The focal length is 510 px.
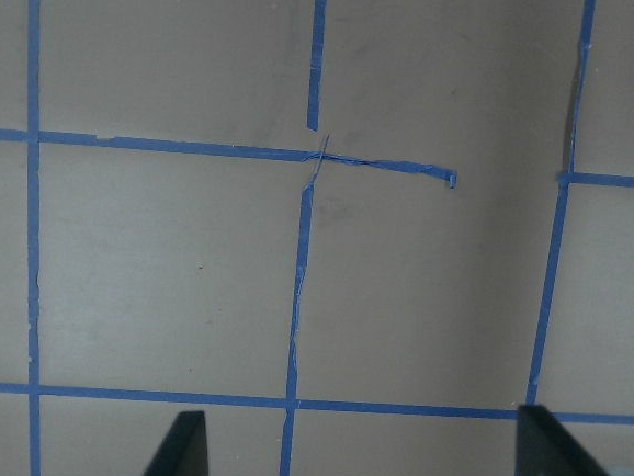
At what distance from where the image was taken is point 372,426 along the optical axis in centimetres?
50.1

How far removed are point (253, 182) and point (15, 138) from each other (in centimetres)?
21.0

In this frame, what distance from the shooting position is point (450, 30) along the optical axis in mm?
444

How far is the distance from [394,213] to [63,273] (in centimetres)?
30.8

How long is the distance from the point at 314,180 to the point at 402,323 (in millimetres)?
159

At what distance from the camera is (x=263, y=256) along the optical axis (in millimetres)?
470

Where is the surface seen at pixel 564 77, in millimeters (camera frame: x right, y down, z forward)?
(221, -144, 453)

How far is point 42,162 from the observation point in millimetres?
450

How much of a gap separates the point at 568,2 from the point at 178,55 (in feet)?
1.128

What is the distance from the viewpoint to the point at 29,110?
44.2 centimetres

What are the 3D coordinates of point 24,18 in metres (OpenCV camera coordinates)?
(-0.248, -0.187, 0.430)

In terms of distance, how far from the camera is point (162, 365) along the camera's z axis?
1.587 feet

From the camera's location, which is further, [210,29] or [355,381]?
[355,381]

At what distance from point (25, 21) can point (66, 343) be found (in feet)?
0.942

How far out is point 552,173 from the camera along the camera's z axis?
46.7 cm

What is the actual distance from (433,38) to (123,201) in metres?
0.310

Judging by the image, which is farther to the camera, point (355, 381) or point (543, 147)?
point (355, 381)

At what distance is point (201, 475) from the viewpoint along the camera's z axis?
140mm

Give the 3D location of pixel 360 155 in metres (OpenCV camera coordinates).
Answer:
(0.039, -0.075, 0.459)

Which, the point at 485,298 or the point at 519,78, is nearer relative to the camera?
the point at 519,78

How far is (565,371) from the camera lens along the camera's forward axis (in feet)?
1.639
